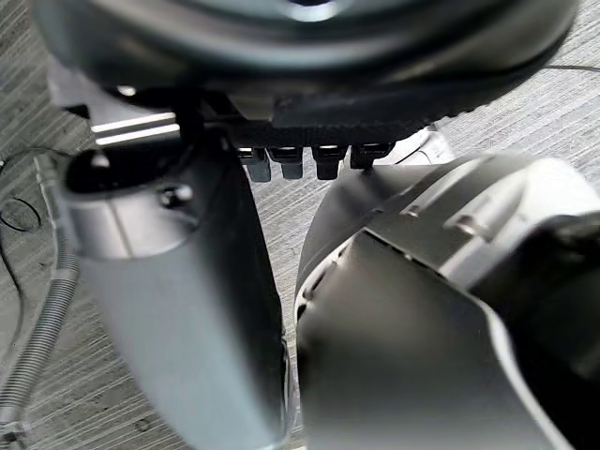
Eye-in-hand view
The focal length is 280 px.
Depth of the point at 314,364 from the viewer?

approximately 0.070 meters

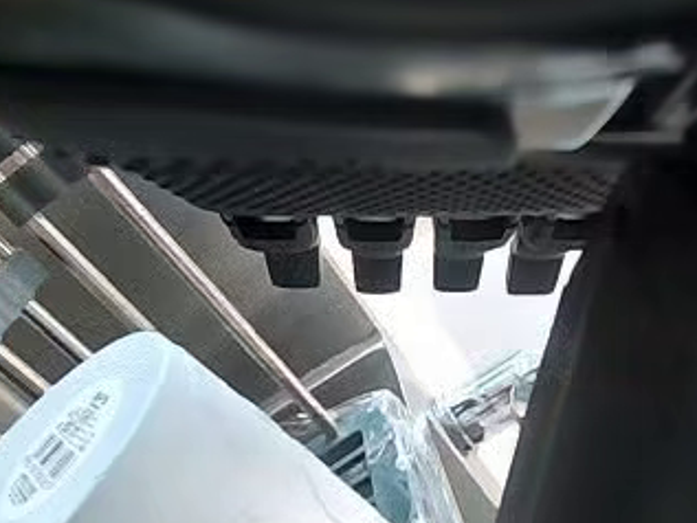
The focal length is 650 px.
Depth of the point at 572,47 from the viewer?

approximately 0.046 meters

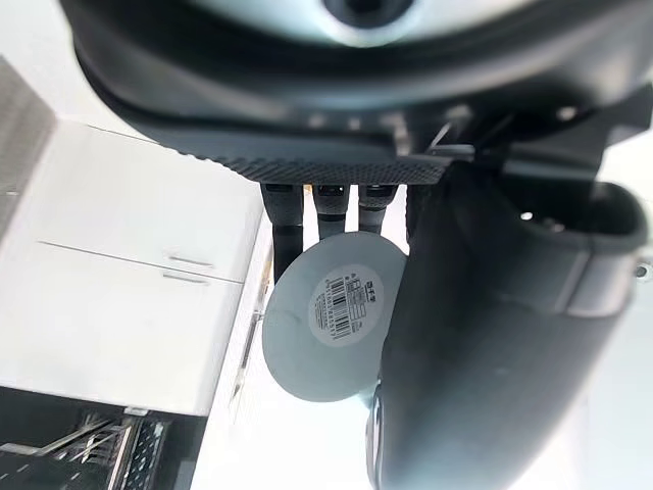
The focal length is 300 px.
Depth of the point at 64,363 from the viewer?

approximately 0.920 meters

